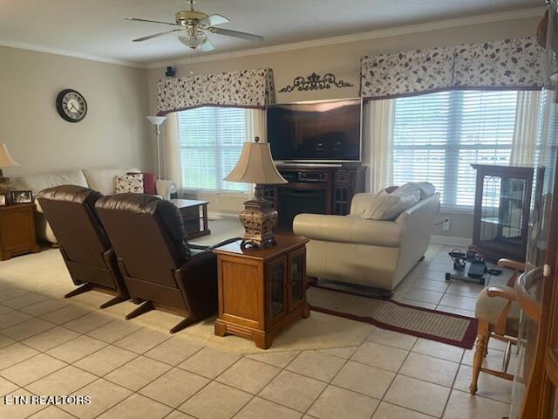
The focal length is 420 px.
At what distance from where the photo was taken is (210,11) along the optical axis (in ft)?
14.4

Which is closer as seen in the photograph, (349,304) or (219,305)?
(219,305)

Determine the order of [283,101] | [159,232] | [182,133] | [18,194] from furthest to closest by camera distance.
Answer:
[182,133] → [283,101] → [18,194] → [159,232]

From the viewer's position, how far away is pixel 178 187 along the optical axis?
7.54 meters

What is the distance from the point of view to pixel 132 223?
276 cm

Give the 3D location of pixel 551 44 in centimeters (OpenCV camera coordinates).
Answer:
(87, -53, 133)

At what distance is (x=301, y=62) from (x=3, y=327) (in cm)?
476

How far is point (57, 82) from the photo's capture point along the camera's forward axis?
6.14 metres

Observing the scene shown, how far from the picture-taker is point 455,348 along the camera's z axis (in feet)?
8.83

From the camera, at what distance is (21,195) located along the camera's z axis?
16.5ft

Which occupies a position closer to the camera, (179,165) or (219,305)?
(219,305)

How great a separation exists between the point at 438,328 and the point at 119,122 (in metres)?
6.13

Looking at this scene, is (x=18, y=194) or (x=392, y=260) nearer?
(x=392, y=260)

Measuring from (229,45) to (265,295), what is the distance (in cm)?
450

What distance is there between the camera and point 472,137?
5.04m

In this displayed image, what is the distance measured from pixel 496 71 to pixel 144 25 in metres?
4.02

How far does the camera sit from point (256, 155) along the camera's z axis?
108 inches

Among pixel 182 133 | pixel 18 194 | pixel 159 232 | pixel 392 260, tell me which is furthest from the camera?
pixel 182 133

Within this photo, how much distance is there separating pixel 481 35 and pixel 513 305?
12.3ft

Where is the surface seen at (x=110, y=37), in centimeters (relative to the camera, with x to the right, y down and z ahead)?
(-218, -222, 541)

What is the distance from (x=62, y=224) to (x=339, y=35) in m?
4.11

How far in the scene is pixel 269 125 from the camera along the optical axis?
6215mm

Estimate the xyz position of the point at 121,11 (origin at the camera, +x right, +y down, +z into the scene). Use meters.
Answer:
(-1.62, -2.03, 4.30)
